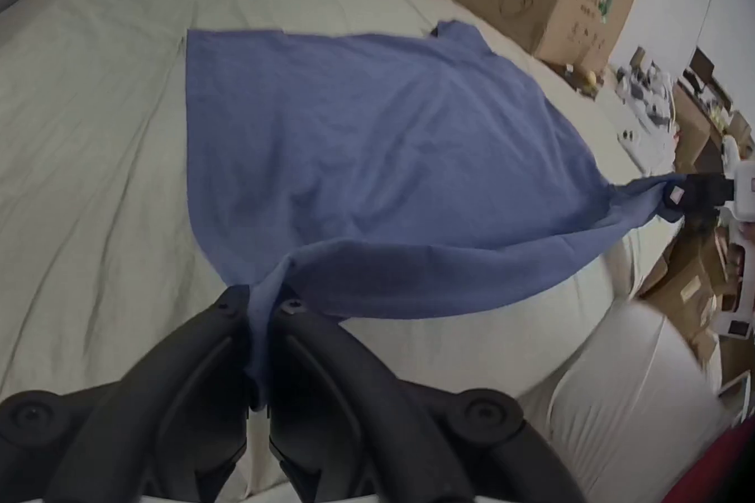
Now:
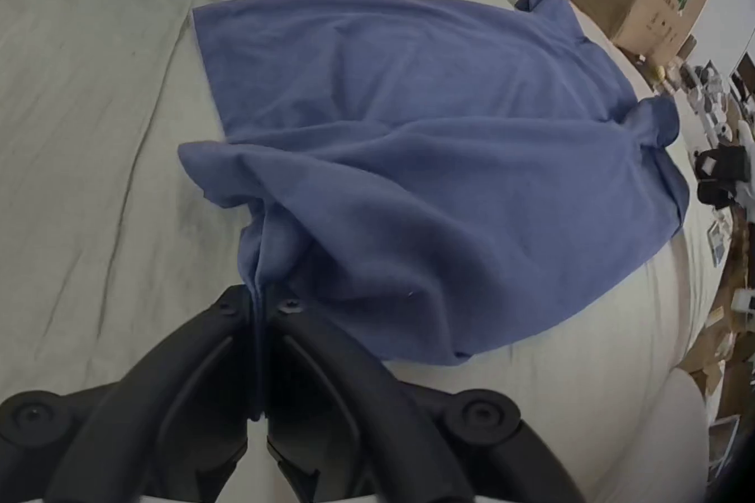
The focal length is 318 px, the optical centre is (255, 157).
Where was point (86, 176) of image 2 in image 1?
[119, 126]
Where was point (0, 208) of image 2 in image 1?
[56, 145]
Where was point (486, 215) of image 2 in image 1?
[370, 142]
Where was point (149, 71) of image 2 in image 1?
[156, 75]
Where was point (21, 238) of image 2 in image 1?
[73, 158]
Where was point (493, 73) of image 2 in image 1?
[388, 73]
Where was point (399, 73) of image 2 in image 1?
[315, 74]
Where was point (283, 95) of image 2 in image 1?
[240, 85]
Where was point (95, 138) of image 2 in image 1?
[124, 108]
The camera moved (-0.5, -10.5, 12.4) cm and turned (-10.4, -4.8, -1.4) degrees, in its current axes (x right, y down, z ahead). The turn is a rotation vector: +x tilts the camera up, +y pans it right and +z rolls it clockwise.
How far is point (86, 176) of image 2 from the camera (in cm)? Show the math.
In image 1: (119, 126)
Lens distortion: too large to triangulate
Depth by eye ≈ 18.6 cm
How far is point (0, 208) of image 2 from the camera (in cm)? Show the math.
In image 1: (56, 145)
Lens distortion: too large to triangulate
Depth by eye ≈ 17.1 cm
